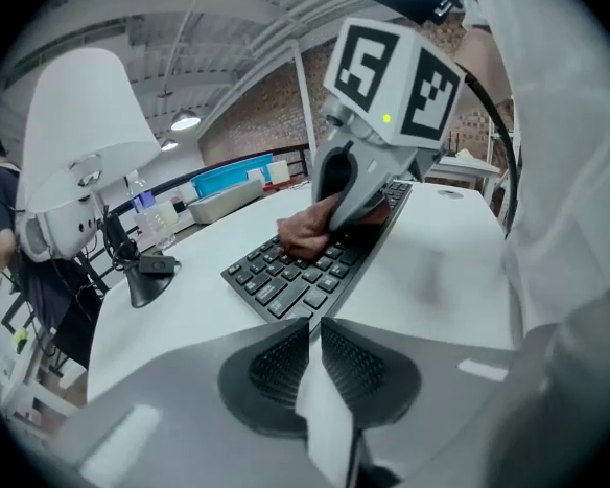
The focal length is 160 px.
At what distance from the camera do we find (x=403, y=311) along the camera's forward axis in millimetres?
112

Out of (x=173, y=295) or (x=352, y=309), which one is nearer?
(x=352, y=309)

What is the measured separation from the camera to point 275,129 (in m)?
2.387

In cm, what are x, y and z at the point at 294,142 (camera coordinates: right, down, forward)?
(-19.3, -165.1, 230.5)

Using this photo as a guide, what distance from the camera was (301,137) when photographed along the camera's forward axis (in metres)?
2.170

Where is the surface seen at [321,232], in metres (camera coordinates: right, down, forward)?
(0.018, -0.013, 0.174)

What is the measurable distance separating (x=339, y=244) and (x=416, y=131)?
0.433ft

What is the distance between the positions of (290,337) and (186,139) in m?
6.343

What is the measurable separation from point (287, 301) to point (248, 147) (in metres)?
3.870

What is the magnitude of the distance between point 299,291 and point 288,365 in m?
0.064

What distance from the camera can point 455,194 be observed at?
281 millimetres

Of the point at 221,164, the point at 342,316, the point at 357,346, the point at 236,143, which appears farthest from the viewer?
the point at 236,143

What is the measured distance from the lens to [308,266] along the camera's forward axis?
160 millimetres

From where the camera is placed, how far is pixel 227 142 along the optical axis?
3478mm

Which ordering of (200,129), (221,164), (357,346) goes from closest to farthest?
(357,346) → (221,164) → (200,129)

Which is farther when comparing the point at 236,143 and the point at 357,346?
the point at 236,143

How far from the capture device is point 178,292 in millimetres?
192

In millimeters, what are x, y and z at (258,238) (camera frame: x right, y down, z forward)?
(-82, -9, 273)

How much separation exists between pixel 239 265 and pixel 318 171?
0.478 feet

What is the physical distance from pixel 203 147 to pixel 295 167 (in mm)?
4561

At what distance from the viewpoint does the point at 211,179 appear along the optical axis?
2.032 feet

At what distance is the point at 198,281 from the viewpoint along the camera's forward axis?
0.668 feet

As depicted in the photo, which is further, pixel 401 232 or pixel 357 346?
pixel 401 232
